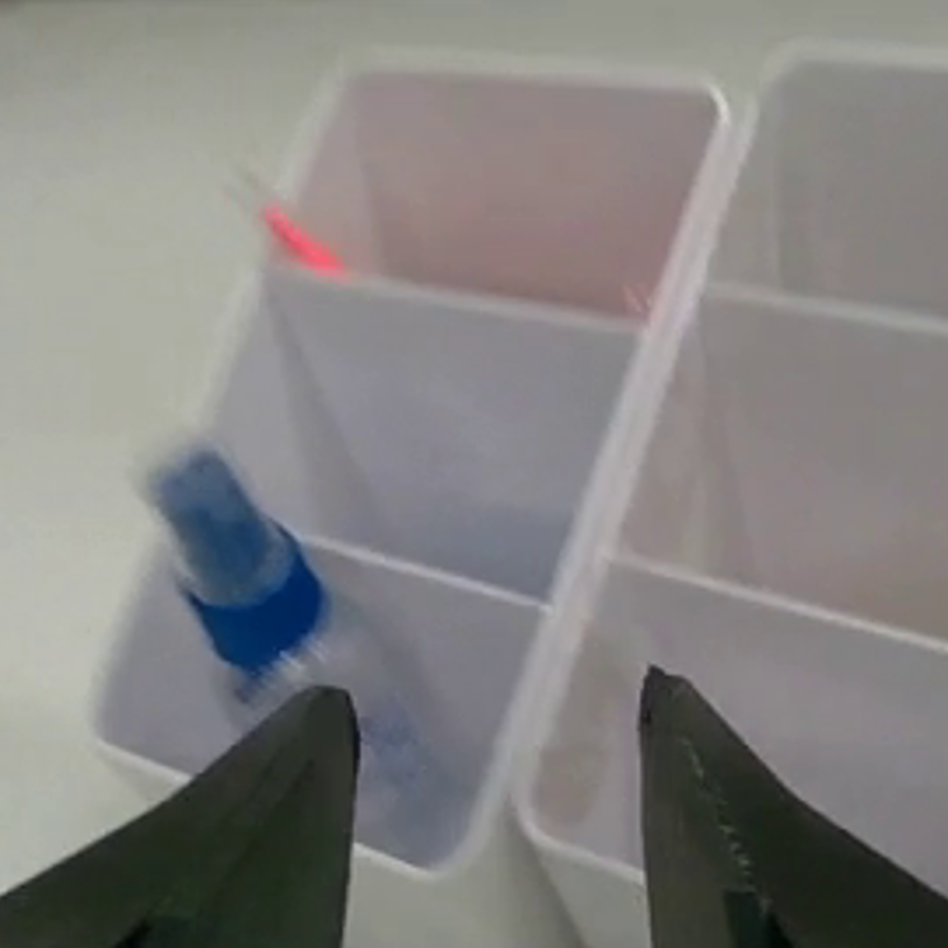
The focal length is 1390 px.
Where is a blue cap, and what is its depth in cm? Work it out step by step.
Position in the image: (253, 592)
Edges: (175, 455), (286, 650)
Span in pixels = √((286 - 175)² + (650 - 455)²) = 224 px
Actual span ≈ 4.0 cm
Distance from the camera = focal length × actual span / span in pixels = 1390 × 4.0 / 224 = 24.8 cm
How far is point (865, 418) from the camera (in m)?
0.259
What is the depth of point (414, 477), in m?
0.325
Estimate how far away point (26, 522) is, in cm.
43.3
